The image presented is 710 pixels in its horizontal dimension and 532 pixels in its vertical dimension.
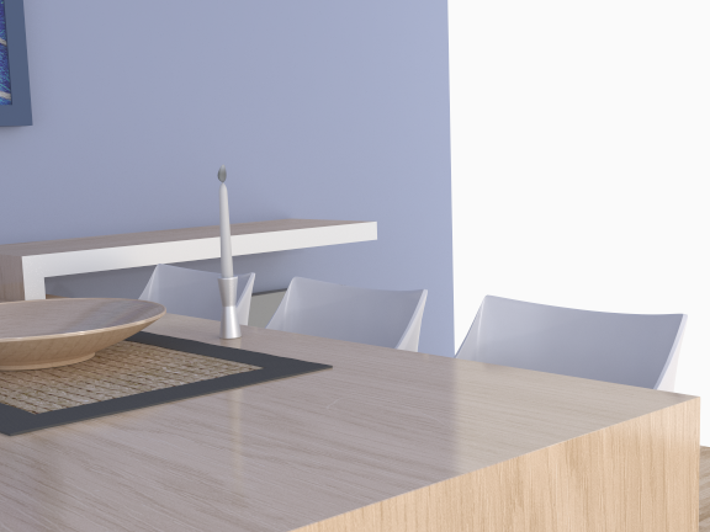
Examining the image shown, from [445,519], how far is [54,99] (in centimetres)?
254

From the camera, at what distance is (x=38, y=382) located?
5.92 feet

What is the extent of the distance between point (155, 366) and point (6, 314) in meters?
0.45

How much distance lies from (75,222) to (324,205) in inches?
41.5

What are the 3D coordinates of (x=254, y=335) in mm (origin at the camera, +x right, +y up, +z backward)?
(-204, -142, -2215)

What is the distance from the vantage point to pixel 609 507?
1.43m

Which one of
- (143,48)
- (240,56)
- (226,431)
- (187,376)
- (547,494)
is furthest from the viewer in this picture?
(240,56)

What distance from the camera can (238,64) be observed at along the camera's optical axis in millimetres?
3864

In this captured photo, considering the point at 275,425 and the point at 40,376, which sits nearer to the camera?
the point at 275,425

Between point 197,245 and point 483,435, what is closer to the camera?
point 483,435

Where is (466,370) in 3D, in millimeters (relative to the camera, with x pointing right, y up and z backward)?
(184, -172, -1806)

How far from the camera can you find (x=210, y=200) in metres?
3.81

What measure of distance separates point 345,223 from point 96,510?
8.48ft

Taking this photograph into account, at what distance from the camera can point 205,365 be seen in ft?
6.26

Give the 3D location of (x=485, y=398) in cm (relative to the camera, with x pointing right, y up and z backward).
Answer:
(19, -19, -160)

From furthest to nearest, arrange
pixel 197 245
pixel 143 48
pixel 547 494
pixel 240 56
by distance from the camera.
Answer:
pixel 240 56, pixel 143 48, pixel 197 245, pixel 547 494

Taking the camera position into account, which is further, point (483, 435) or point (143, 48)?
point (143, 48)

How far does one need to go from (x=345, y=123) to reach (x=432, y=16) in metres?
0.65

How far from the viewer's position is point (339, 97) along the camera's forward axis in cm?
419

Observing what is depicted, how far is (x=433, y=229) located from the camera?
181 inches

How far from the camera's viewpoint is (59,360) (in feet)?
6.28

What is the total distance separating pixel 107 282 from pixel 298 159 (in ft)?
3.00

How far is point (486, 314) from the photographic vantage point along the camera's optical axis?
215 centimetres
